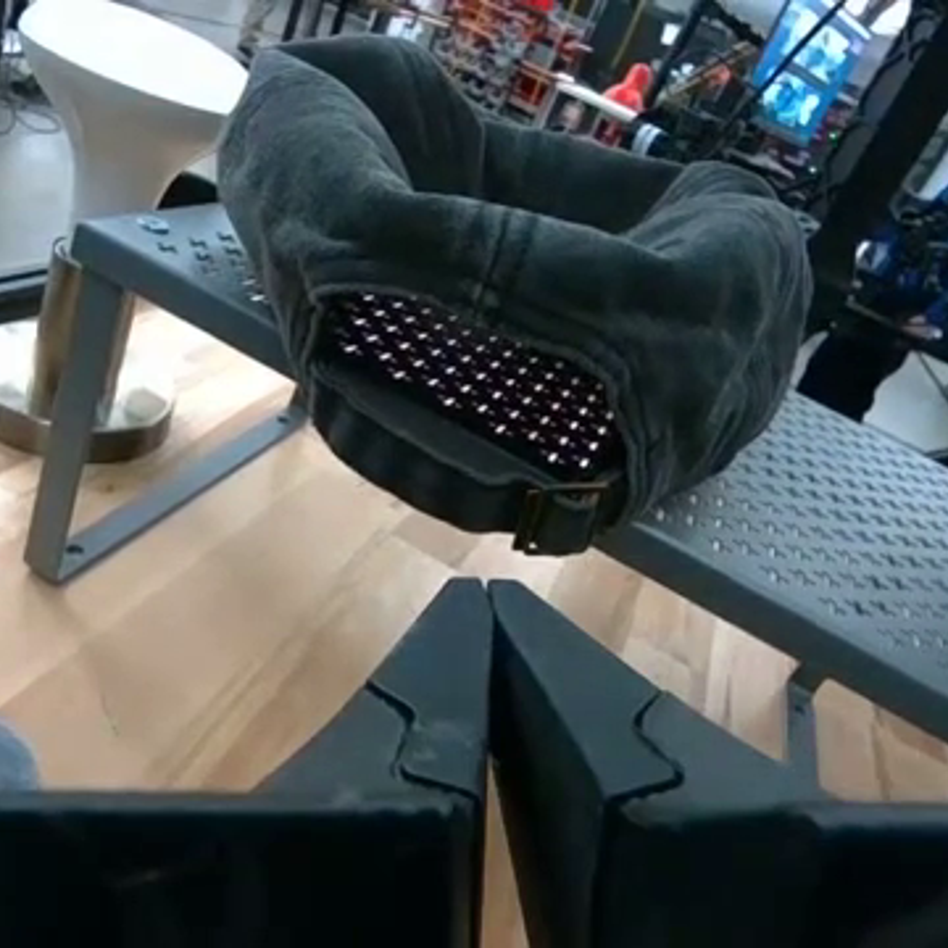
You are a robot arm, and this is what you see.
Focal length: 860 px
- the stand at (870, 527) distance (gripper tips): 22.8cm
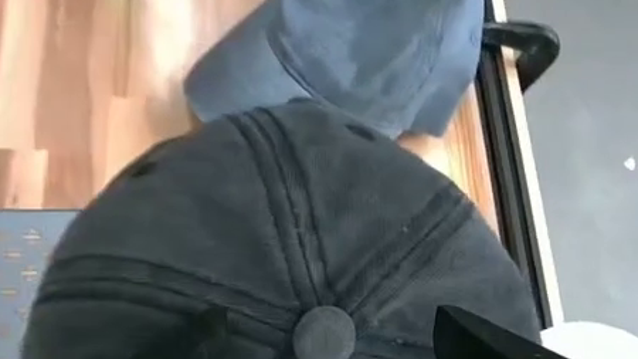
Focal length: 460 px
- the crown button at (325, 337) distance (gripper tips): 0.7cm
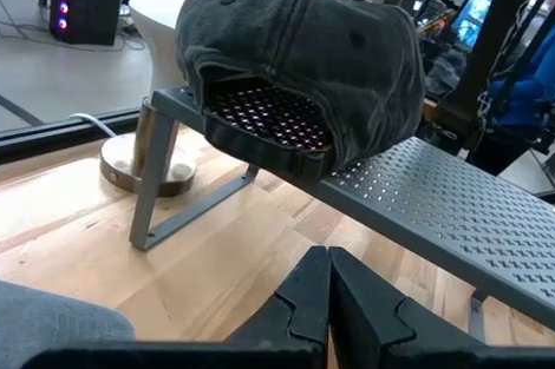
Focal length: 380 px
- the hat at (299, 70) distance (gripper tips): 15.6cm
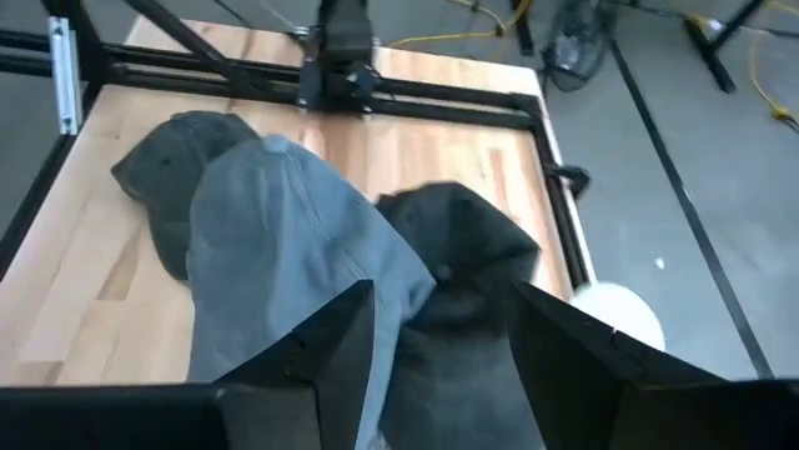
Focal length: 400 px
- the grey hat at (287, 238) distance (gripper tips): 18.8cm
